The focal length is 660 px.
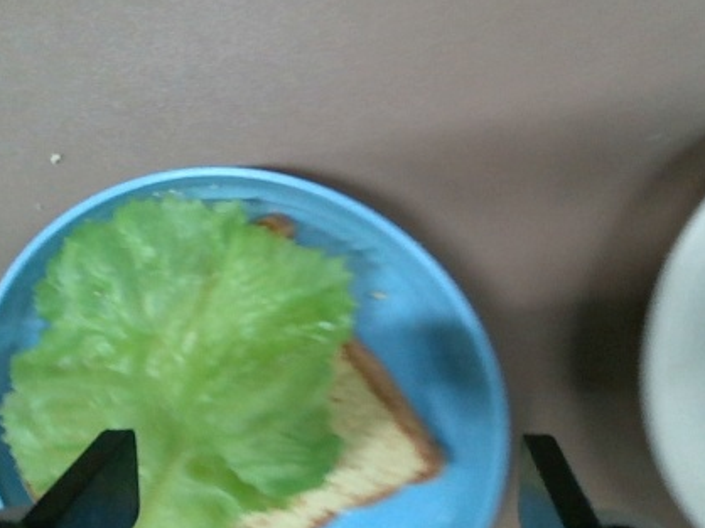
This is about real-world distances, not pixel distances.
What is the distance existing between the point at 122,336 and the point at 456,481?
0.441 ft

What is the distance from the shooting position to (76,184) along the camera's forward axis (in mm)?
258

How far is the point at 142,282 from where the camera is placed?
0.231 meters

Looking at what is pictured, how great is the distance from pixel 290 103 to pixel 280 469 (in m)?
0.132

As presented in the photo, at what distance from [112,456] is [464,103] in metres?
0.162

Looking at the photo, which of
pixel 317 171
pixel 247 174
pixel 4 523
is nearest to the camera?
pixel 4 523

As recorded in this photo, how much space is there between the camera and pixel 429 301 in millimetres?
236

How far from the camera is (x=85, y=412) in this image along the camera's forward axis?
0.229 meters

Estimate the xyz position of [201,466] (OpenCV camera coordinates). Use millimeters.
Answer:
(-54, 72, 241)

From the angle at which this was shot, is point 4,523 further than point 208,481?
No

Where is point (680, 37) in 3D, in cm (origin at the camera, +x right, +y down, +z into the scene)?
(11.5, -7.9, 21.8)

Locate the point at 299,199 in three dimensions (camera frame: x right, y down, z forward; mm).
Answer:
(-18, -23, 228)

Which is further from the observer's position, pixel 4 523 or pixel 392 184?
pixel 392 184

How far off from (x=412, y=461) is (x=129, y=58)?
0.185 meters

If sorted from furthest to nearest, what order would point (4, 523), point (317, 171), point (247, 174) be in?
1. point (317, 171)
2. point (247, 174)
3. point (4, 523)

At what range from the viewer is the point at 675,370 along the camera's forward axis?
0.228m

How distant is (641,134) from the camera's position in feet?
0.747

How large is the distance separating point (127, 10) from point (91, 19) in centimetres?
1.4

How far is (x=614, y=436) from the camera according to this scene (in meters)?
0.257

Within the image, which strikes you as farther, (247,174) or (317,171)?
(317,171)

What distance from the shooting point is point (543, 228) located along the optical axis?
0.241 meters

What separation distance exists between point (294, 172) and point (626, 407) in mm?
157

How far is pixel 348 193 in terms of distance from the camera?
24.7cm
